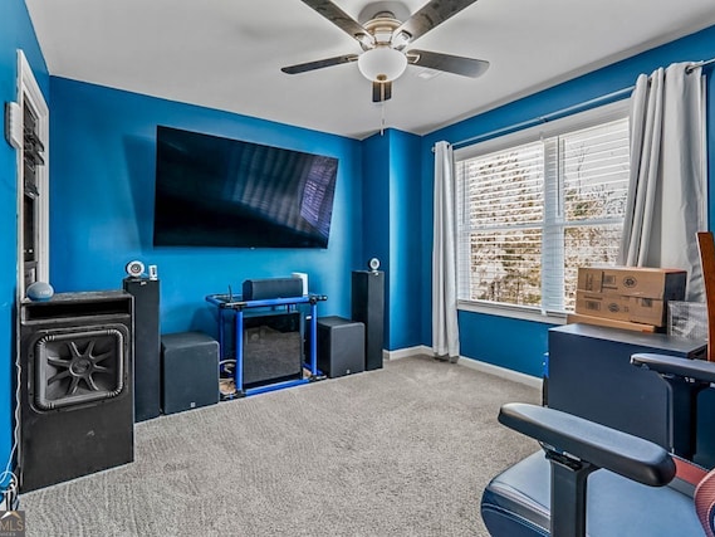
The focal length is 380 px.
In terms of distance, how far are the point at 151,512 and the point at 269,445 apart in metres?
0.71

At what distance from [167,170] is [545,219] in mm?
3119

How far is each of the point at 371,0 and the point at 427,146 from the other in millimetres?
2283

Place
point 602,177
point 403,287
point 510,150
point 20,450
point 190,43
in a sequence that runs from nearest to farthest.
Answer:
point 20,450 < point 190,43 < point 602,177 < point 510,150 < point 403,287

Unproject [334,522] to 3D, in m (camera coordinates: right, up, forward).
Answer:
(-0.10, -1.08, 1.60)

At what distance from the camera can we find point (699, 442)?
77.5 inches

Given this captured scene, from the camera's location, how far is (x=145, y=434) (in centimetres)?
237

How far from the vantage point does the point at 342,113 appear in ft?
11.9

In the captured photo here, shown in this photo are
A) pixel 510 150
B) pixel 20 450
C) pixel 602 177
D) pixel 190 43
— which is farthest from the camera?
pixel 510 150

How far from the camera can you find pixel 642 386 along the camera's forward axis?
1.84 meters

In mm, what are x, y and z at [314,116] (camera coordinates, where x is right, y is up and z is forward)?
(-418, 1477, 3670)

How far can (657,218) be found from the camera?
2.44 metres

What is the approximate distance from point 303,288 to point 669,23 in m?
3.09

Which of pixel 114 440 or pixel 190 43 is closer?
pixel 114 440

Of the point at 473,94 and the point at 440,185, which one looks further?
the point at 440,185

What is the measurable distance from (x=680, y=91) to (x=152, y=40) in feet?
10.6

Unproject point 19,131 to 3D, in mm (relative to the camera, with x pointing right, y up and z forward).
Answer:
(-1592, 645, 1743)

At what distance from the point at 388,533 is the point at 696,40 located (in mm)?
3202

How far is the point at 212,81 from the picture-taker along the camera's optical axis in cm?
289

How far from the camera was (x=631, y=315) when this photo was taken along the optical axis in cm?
219

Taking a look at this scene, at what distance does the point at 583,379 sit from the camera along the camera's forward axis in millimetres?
2045

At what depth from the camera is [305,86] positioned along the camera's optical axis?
300 cm
